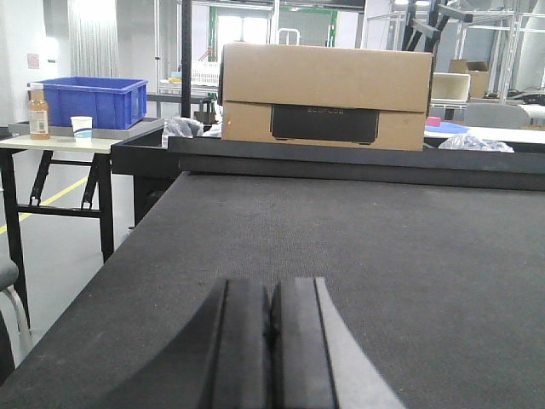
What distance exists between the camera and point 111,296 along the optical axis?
443 millimetres

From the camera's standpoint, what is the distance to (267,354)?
8.3 cm

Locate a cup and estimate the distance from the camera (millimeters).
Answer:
(82,127), 1384 millimeters

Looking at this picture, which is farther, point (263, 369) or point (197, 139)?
point (197, 139)

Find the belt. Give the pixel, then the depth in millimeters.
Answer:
[383,239], 621 millimeters

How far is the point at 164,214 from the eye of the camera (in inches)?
27.95

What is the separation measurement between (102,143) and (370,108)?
879mm

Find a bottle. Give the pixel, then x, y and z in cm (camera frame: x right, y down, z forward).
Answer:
(38, 112), at (-74.7, -24.6, 141.5)

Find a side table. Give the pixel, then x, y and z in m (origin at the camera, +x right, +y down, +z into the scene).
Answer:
(51, 143), at (-0.689, -0.138, 1.384)

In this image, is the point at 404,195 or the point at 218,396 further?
the point at 404,195

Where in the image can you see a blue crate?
(89, 101)

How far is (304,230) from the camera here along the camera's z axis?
643mm

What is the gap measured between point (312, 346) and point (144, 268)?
45.5 cm

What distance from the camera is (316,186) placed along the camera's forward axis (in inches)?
34.77

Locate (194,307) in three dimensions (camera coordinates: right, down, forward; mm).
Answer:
(-69, 125, 432)

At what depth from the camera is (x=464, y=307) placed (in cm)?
44.7

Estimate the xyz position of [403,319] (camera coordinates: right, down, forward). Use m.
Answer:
(0.138, 0.130, 0.412)

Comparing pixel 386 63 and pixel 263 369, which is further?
pixel 386 63

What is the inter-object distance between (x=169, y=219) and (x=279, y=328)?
615 mm

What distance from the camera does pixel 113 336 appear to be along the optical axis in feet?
1.24

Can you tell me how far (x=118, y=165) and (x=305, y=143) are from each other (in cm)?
65.9

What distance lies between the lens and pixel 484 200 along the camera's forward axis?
815 mm
